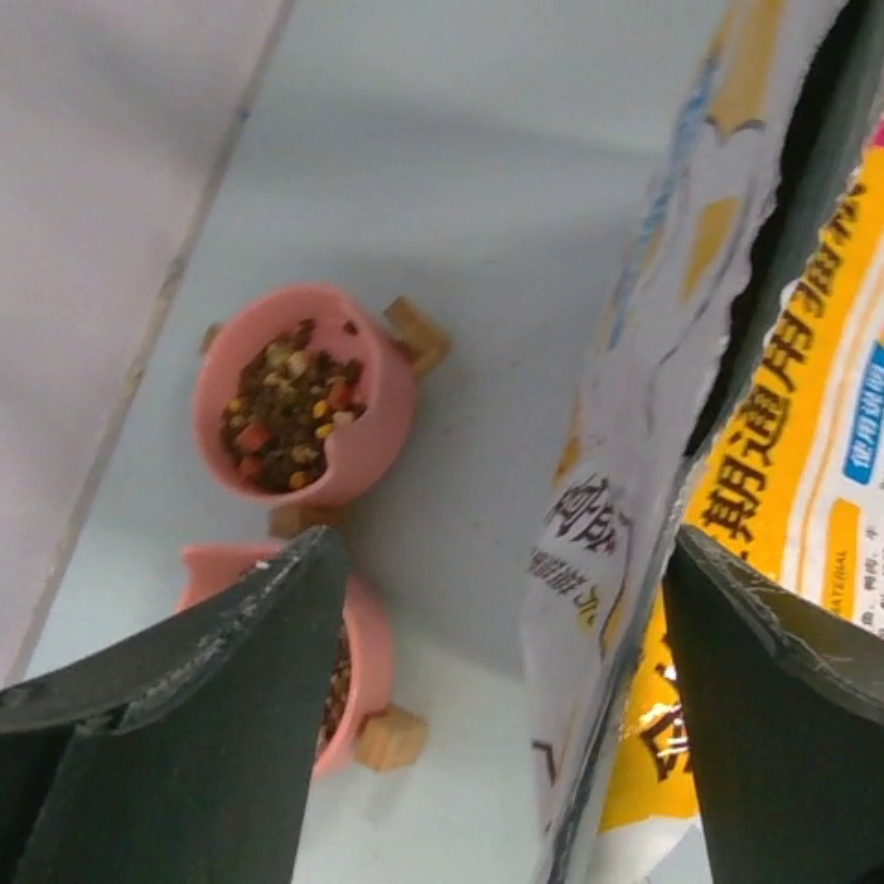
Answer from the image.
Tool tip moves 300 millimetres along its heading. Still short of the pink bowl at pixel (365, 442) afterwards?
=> No.
